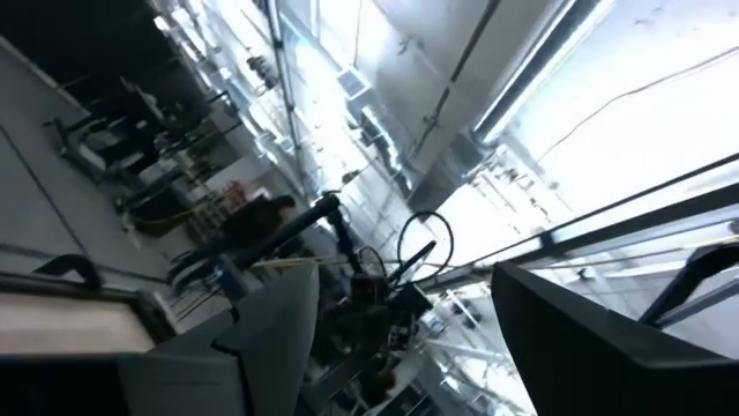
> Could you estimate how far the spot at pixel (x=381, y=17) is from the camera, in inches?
Its depth is about 110.9 inches.
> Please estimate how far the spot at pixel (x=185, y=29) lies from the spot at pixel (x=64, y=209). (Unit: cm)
Close to 266.6 centimeters.
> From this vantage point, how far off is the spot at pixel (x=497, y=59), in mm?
It's 2234 millimeters away.
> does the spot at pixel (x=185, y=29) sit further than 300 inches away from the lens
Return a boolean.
False
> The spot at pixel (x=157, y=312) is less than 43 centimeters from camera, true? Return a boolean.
False
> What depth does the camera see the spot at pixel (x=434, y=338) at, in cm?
Somewhere near 413.7 centimeters.
